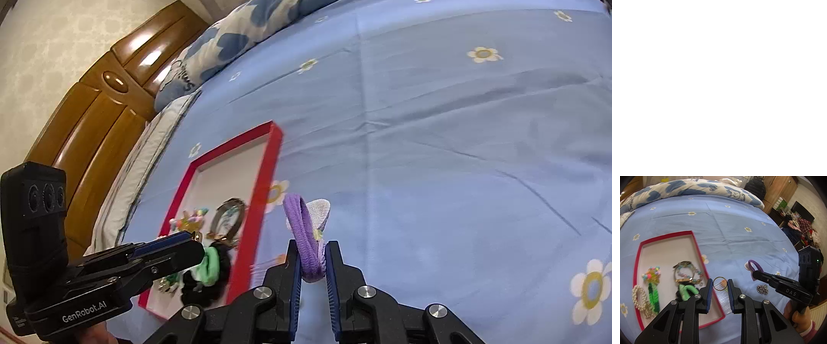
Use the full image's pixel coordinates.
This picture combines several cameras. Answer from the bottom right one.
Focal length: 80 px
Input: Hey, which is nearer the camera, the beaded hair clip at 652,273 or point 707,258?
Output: The beaded hair clip at 652,273.
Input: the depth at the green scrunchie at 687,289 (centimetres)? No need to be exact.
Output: About 16 cm.
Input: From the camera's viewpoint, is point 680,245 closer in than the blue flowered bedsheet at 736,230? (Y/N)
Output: Y.
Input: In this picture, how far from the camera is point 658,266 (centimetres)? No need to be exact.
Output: About 18 cm.
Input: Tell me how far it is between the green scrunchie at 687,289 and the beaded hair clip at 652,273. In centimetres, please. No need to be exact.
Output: About 10 cm.
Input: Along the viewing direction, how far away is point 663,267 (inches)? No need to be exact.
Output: About 7 in.
